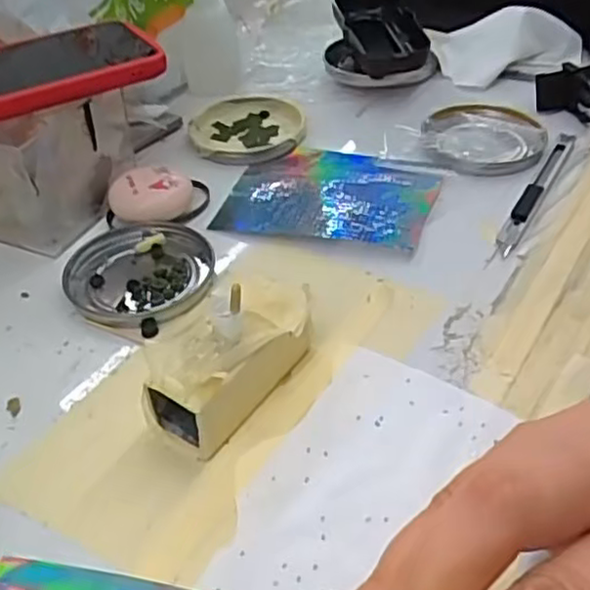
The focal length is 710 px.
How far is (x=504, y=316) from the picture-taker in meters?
0.347

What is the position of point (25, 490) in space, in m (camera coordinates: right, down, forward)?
(-0.109, 0.079, 0.285)

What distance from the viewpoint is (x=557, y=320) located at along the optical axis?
0.343 meters

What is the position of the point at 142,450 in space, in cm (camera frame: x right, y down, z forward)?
(-6.4, 6.6, 29.7)

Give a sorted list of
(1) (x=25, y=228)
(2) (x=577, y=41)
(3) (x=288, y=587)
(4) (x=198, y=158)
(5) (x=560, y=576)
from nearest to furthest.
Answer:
(5) (x=560, y=576) → (3) (x=288, y=587) → (1) (x=25, y=228) → (4) (x=198, y=158) → (2) (x=577, y=41)

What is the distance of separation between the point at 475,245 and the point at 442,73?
22.6cm

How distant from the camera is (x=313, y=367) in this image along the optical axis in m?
0.327

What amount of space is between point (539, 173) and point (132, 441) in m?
0.292

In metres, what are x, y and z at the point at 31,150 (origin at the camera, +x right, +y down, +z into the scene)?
(-0.138, -0.075, 0.367)

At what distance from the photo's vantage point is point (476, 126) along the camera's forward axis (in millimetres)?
483

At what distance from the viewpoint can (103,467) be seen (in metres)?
0.293

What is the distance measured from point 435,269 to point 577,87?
206mm

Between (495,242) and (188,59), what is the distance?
0.296 m

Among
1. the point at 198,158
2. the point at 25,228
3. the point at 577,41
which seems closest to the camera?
the point at 25,228

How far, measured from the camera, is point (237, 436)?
0.301m

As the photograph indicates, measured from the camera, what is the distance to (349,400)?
0.311m

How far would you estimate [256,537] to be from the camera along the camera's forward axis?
10.36 inches

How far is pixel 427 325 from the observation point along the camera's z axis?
13.62 inches

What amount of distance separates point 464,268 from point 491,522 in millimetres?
241

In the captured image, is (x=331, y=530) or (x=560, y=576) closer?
(x=560, y=576)

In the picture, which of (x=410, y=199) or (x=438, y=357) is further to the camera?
(x=410, y=199)

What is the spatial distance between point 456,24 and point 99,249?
38.3 cm

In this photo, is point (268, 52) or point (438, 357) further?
point (268, 52)
